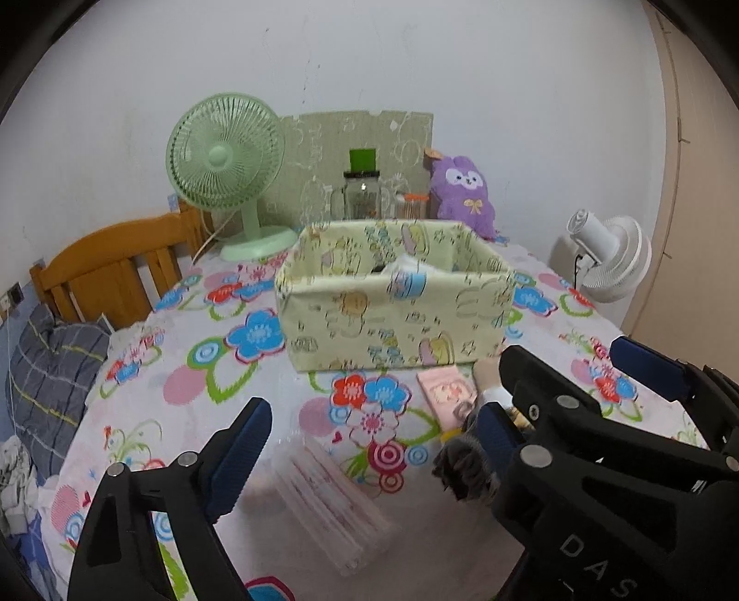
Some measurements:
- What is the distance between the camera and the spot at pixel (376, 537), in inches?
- Approx. 5.5 in
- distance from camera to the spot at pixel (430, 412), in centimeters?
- Approx. 22.5 cm
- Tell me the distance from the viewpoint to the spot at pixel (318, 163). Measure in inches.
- Approx. 23.1 in
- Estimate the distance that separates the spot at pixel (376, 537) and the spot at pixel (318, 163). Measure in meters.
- Approx. 0.689 m
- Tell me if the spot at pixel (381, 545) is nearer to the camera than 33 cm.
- Yes
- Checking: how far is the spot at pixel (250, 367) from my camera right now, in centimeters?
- Approx. 27.0 cm
